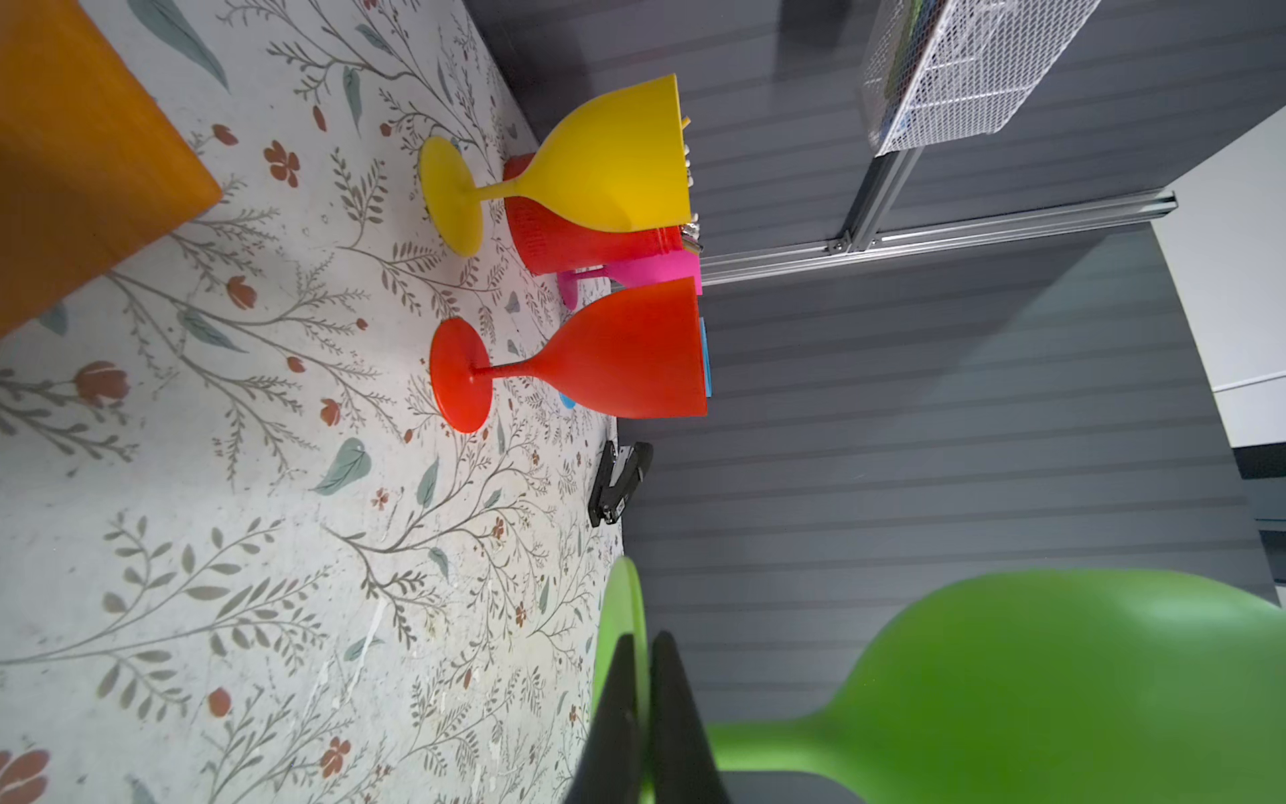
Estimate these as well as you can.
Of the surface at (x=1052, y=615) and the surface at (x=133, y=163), the surface at (x=1052, y=615) is higher.
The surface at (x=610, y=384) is 111 millimeters above the table.
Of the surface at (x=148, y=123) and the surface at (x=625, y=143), the surface at (x=148, y=123) is lower.
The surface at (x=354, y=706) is 0 millimeters above the table.
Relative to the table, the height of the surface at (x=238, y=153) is 0 millimeters.
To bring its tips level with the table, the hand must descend 153 millimeters.
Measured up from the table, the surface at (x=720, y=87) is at 208 millimeters.
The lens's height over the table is 174 millimeters.
